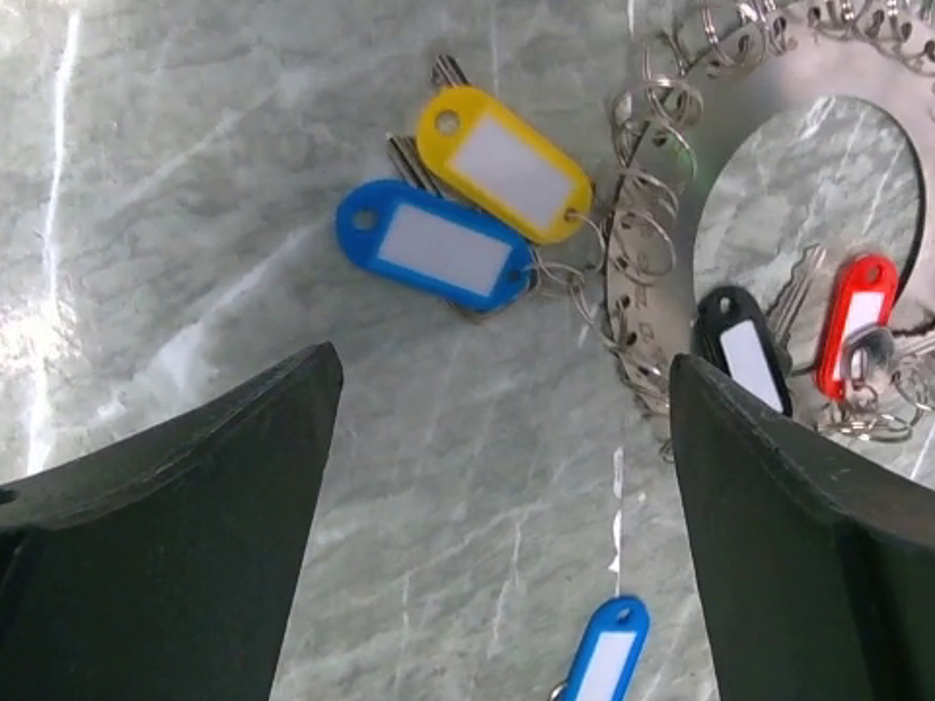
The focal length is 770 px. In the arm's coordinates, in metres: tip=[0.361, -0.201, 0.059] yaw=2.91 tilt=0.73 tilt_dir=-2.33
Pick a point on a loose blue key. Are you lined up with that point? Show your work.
Loose blue key: pixel (602, 661)
Going straight down, the gripper lands at: (437, 302)
Error right in the picture ≈ 0.052 m
Error up in the picture ≈ -0.129 m
Picture right, in the arm's axes = (cos(yaw), sin(yaw)) = (cos(2.91), sin(2.91)) = (-0.973, 0.230)
Picture up, in the arm's axes = (-sin(yaw), cos(yaw)) = (-0.230, -0.973)
Move = error right × picture right + error up × picture up = 0.052 × (-0.973, 0.230) + (-0.129) × (-0.230, -0.973) = (-0.021, 0.137) m
Target = tip + move = (0.361, -0.201) + (-0.021, 0.137) = (0.340, -0.064) m
Length of the move = √((-0.021)² + 0.137²) = 0.139 m
Lined up (within 0.02 m)? 0.139 ≥ 0.02, so no
